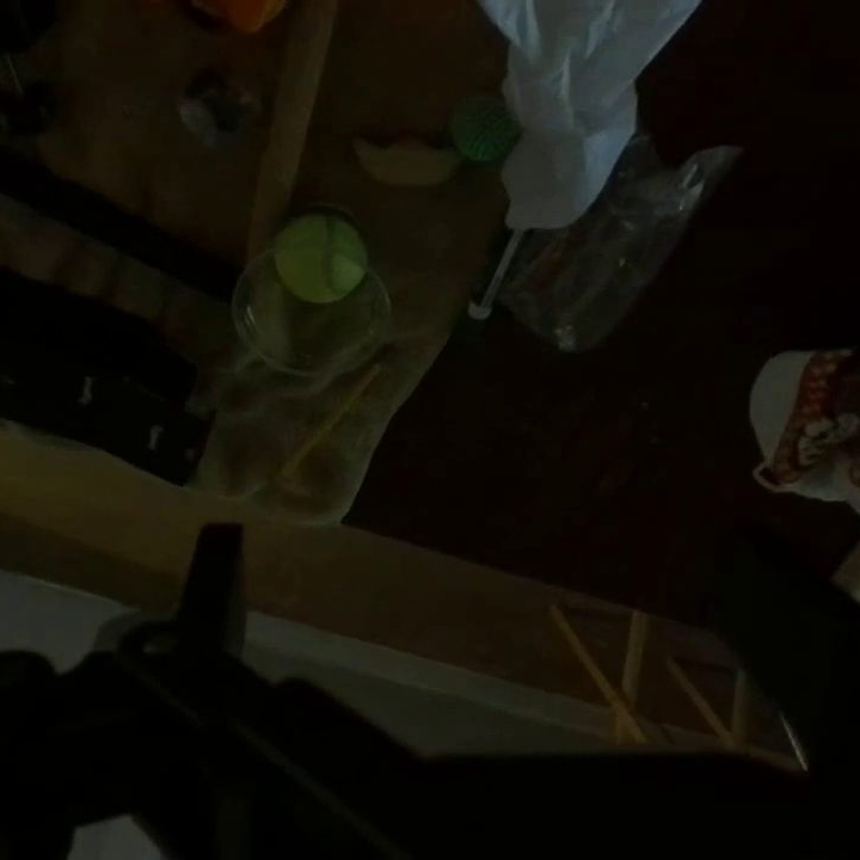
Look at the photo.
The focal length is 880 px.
The horizontal direction the tennis ball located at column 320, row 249 must move in the image to reach the white plastic bag located at column 585, row 43 is right.
The tennis ball is the target; the vertical direction the white plastic bag located at column 585, row 43 needs to travel in the image is down.
